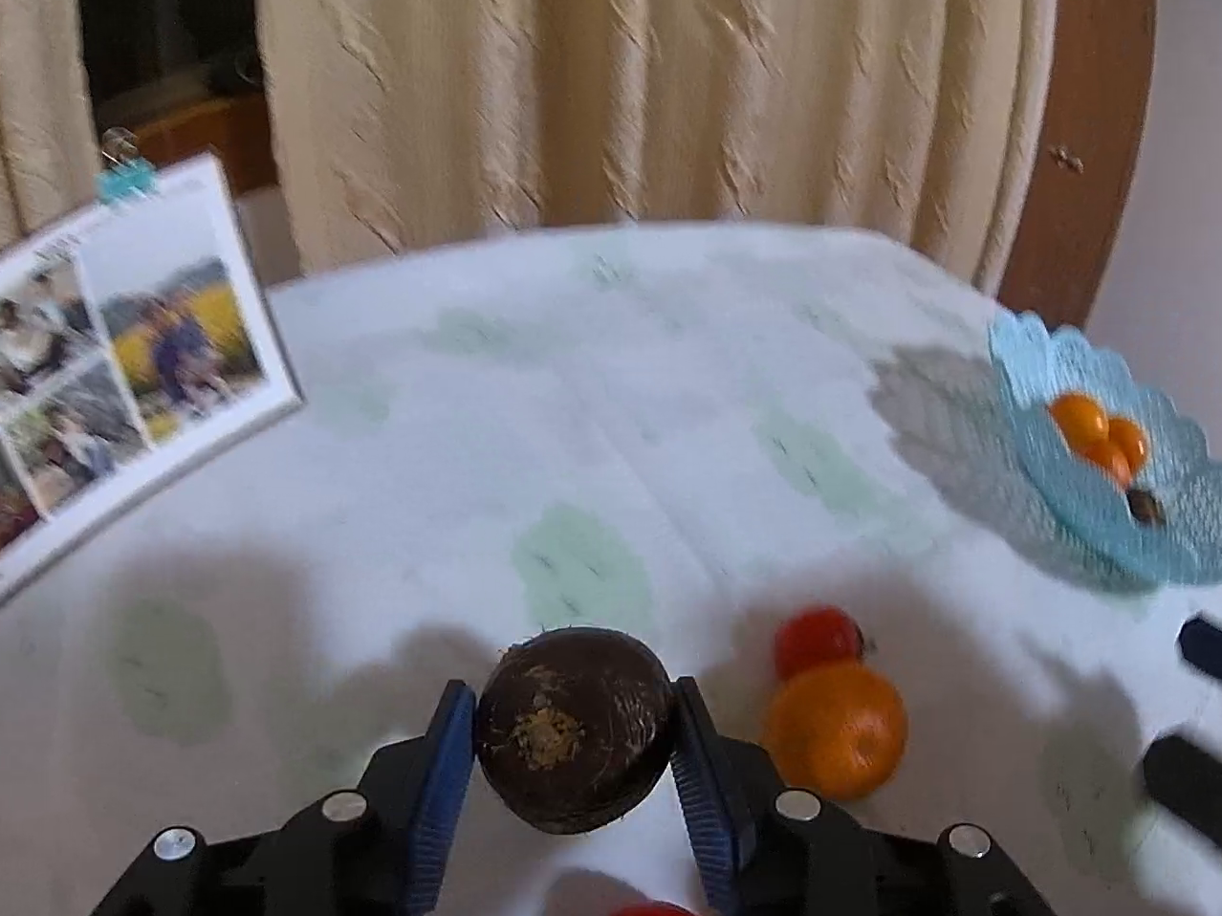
Turn this picture upside down. Is the orange at 834,730 then on the left or right of the dark brown fruit at 574,708? Answer in JSON.
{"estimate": "left"}
If the camera image were flipped horizontally, on which side of the dark brown fruit at 574,708 would the orange at 834,730 appear, left or right? Answer in JSON.
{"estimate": "left"}
